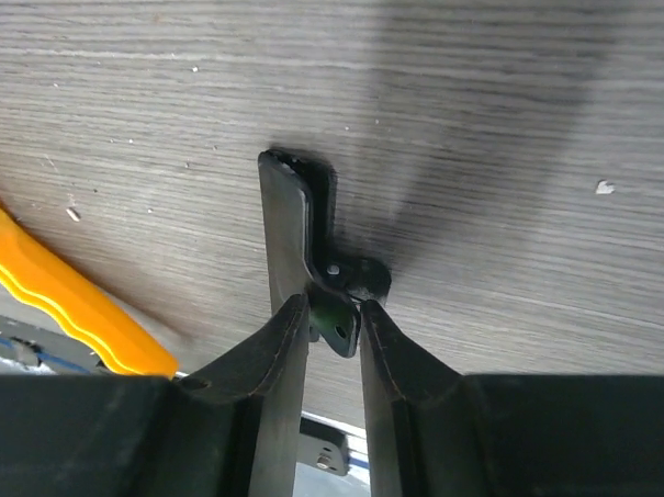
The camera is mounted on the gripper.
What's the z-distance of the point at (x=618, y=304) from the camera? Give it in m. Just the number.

0.121

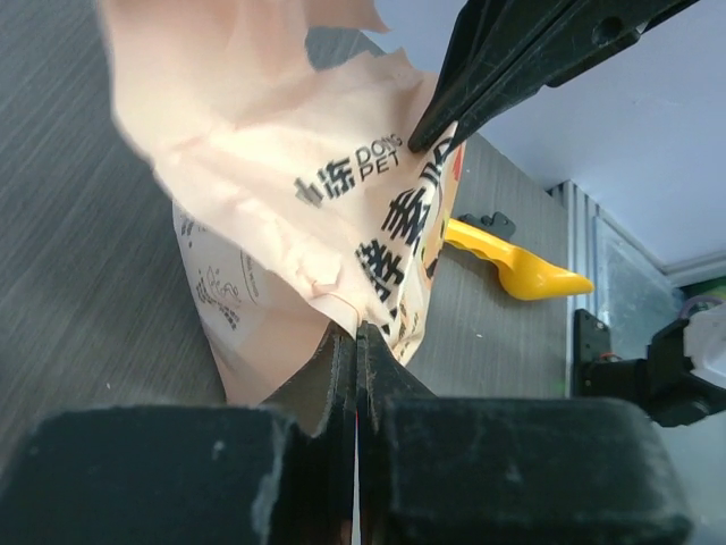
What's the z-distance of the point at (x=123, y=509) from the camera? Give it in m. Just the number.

0.030

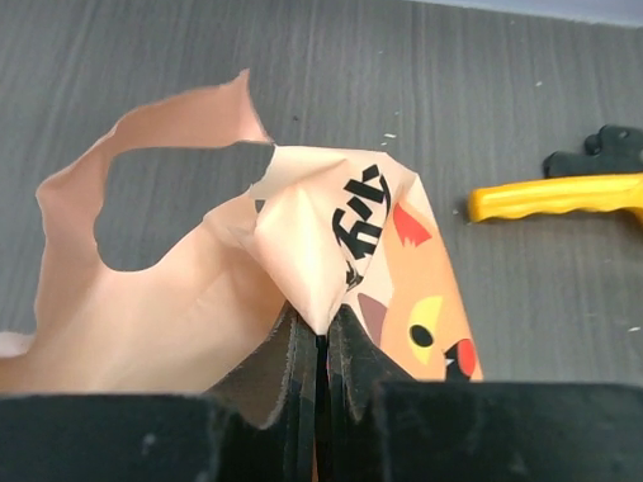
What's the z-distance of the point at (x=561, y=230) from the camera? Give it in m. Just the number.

0.341

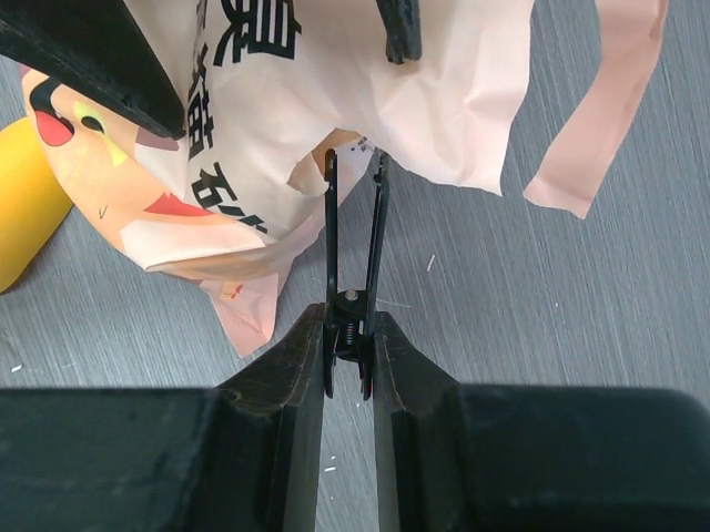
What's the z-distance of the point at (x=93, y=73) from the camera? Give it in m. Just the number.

0.106

